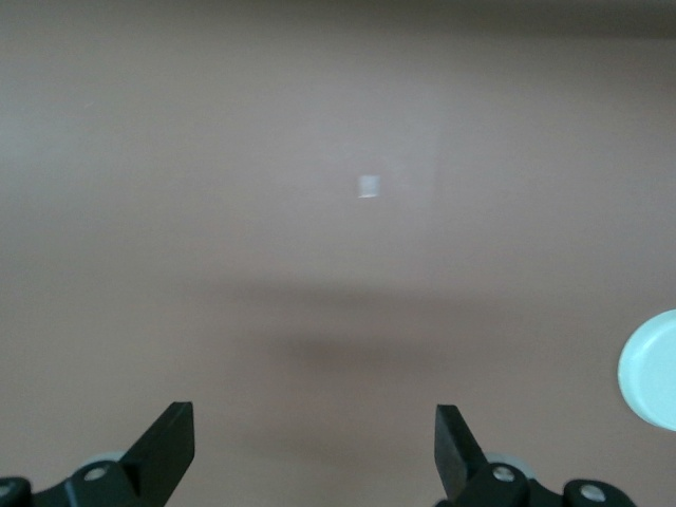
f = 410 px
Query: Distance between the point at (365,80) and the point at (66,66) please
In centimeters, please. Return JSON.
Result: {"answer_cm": 42.6}
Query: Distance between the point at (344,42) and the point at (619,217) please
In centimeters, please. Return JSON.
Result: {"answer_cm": 44.4}
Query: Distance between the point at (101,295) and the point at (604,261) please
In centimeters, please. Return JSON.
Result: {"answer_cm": 73.4}
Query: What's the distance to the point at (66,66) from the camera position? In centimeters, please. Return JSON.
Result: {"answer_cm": 57.6}
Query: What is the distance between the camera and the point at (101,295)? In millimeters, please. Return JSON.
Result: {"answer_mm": 617}
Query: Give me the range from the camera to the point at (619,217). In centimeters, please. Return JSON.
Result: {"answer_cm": 55.8}
